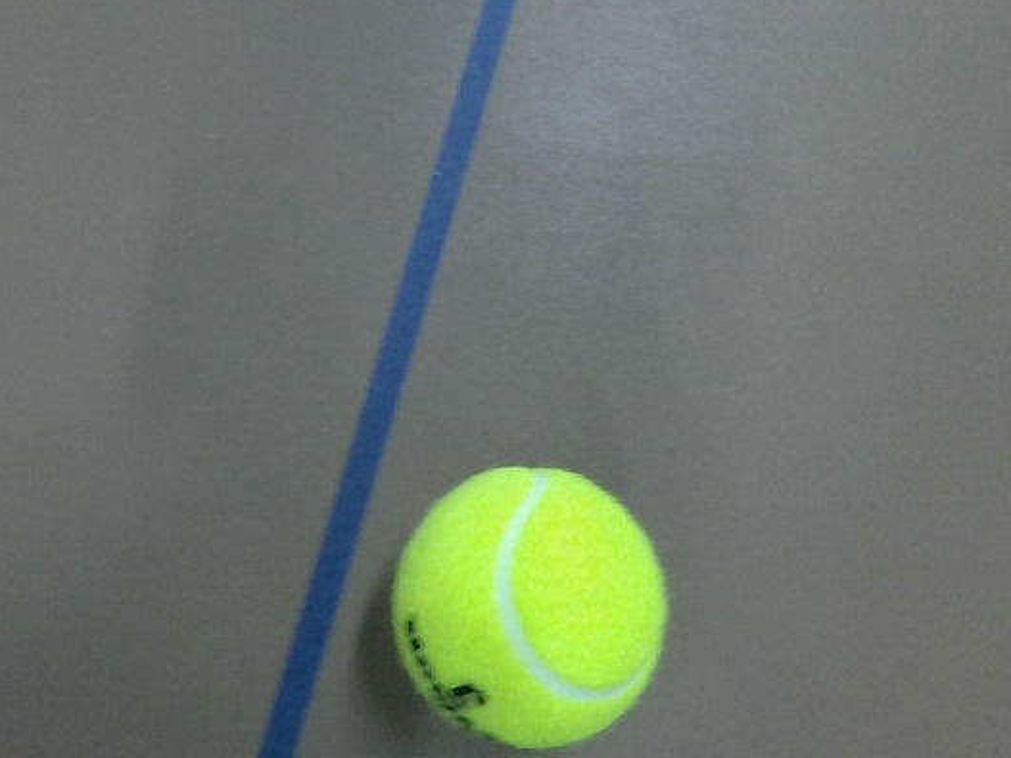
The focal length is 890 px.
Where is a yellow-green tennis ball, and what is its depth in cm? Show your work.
Pixel: (528, 586)
Endpoints: (530, 469), (530, 747)
Span in the image = 747 - 469 = 278 px
Physical span ≈ 6.5 cm
Depth = focal length * physical span / span in the image = 890 * 6.5 / 278 = 20.8 cm
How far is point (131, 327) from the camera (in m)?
0.270
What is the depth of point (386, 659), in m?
0.259
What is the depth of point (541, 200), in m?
0.282
